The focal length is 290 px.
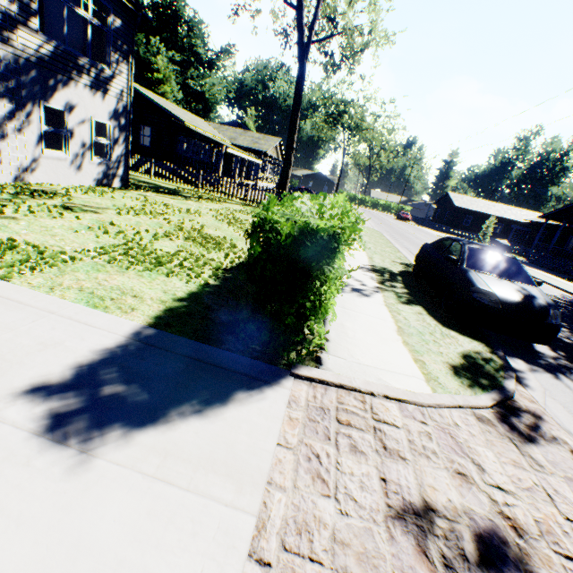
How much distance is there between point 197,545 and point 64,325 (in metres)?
2.66

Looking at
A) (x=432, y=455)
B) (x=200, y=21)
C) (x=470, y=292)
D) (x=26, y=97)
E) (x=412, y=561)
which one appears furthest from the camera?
(x=200, y=21)

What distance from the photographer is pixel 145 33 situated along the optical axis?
172 ft

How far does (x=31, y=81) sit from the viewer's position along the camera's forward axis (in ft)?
28.4

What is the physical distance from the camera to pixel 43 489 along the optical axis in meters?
1.69

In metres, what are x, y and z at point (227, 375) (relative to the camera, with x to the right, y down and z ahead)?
(-0.61, 0.93, 2.98)

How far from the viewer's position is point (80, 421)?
214cm

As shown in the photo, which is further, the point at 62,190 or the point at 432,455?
the point at 62,190

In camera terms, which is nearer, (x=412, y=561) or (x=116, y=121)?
(x=412, y=561)

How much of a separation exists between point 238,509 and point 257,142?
122ft

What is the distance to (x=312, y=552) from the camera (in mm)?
1702

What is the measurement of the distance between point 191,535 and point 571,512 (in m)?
2.99

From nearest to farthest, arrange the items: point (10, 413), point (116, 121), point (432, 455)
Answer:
point (10, 413) < point (432, 455) < point (116, 121)

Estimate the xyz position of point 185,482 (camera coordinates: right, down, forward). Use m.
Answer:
(-0.67, 1.30, 1.91)

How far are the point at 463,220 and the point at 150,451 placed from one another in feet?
185

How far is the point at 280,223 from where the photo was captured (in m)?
3.06

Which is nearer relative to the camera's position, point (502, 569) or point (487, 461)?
point (502, 569)

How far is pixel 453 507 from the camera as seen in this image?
2.14 metres

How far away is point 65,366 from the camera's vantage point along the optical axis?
2.59 meters

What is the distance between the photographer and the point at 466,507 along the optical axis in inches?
84.9

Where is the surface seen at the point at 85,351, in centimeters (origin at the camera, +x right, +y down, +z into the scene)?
(-199, 64, 283)

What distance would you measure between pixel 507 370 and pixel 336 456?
3.63 metres

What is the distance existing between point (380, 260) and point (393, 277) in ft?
7.81
